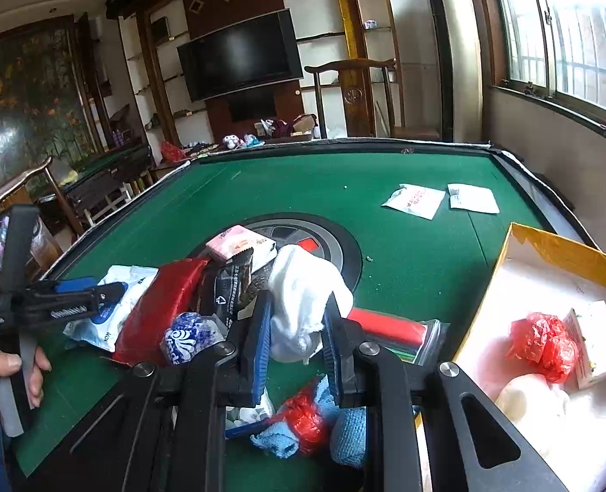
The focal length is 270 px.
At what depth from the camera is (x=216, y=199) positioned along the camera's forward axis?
1.593ft

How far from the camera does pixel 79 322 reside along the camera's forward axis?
207 mm

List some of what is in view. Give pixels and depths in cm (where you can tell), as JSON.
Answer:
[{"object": "black wrapper", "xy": [234, 286], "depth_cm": 23.7}, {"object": "small red plastic bag", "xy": [304, 418], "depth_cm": 13.0}, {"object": "open cardboard box", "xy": [556, 247]}, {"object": "white cloth", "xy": [304, 299], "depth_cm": 11.4}, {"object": "pink packet", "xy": [238, 245], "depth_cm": 29.9}, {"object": "clear bag", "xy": [388, 329]}]

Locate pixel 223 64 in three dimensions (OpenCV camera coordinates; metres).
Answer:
(-0.744, -1.734, 2.035)

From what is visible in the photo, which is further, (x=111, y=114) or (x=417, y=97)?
(x=111, y=114)

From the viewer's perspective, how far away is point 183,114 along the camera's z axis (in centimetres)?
259.6

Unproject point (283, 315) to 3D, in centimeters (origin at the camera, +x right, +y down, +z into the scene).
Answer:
(-0.8, 3.0, 11.2)

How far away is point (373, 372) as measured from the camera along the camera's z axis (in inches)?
2.81

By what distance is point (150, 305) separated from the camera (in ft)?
0.790

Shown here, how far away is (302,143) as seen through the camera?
67.2 cm

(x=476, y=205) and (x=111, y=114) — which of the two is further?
(x=111, y=114)

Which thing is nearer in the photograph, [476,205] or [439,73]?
[476,205]

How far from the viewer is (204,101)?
243.7 cm

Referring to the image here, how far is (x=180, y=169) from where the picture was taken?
26.87 inches

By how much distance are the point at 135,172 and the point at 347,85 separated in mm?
1709

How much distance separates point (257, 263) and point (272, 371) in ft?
0.399

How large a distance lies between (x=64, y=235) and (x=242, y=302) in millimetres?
2424

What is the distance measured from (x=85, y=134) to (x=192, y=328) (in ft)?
12.671
